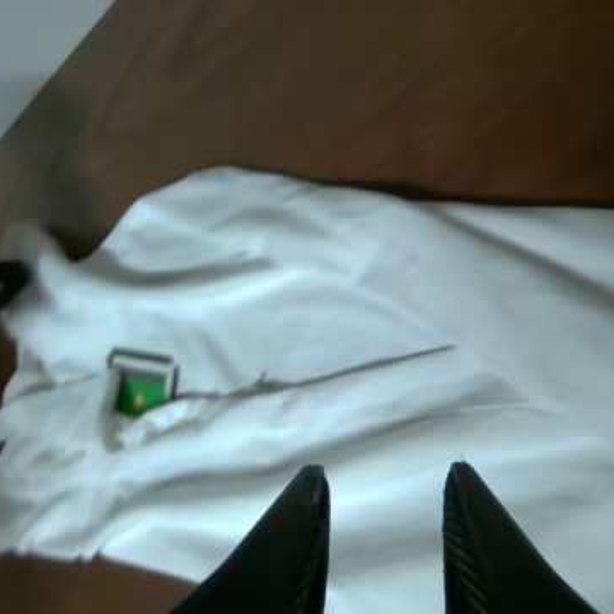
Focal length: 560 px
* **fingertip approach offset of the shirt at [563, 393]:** 10 cm
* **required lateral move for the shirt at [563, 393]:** Right
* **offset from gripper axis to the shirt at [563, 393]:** Right 6 cm, down 4 cm
